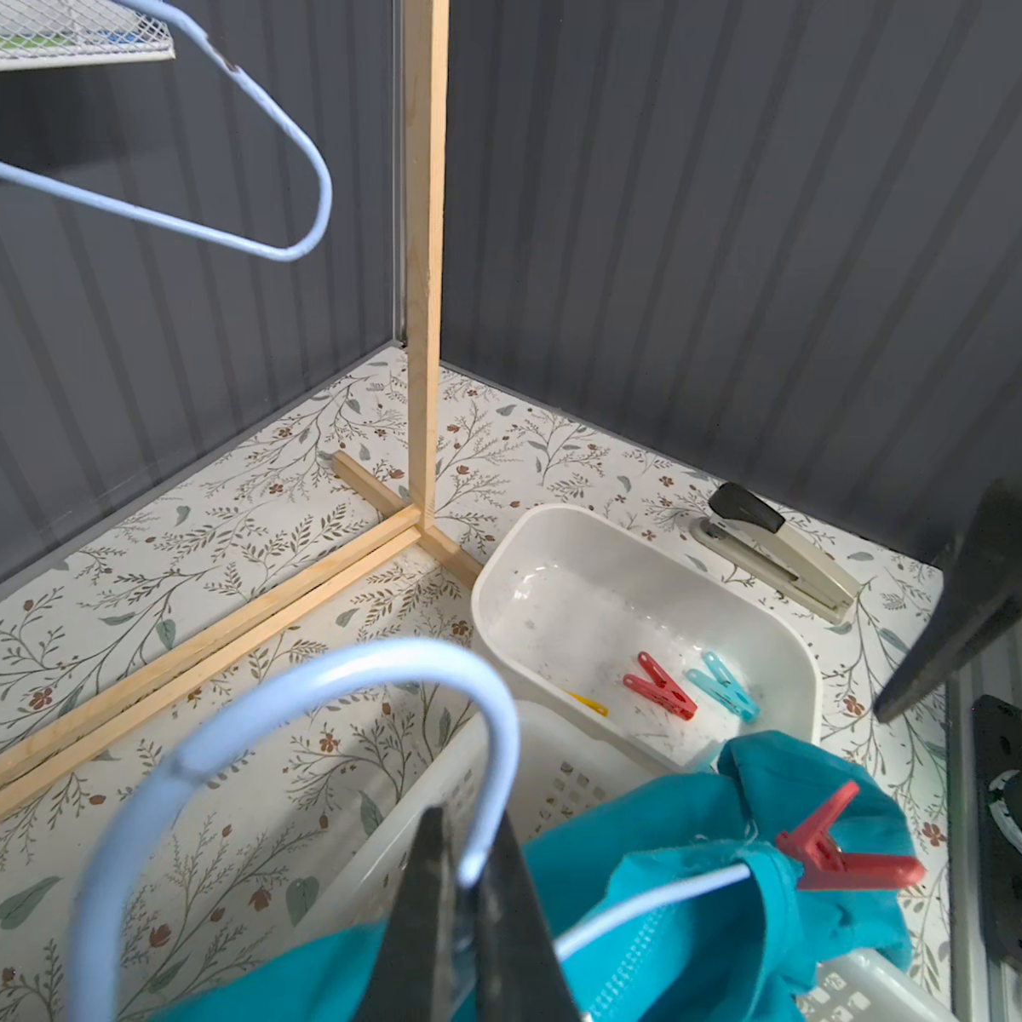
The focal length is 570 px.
estimated depth of the red clothespin seen at (832, 870):
8 inches.
width of the stapler seen at (747, 534):
2 inches.
depth to the stapler seen at (747, 534):
22 inches.
